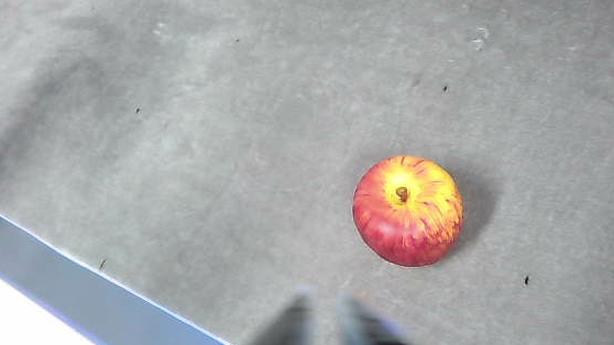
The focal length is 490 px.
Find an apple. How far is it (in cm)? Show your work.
Pixel: (407, 203)
Edges: (354, 192), (460, 227)
Size in the image = sqrt((460 - 354)**2 + (227 - 192)**2) = 112 px
Actual size ~ 7.0 cm
Depth = focal length * actual size / size in the image = 490 * 7.0 / 112 = 30.6 cm
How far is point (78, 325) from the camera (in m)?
0.426
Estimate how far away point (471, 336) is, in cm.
32.7
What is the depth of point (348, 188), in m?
0.395
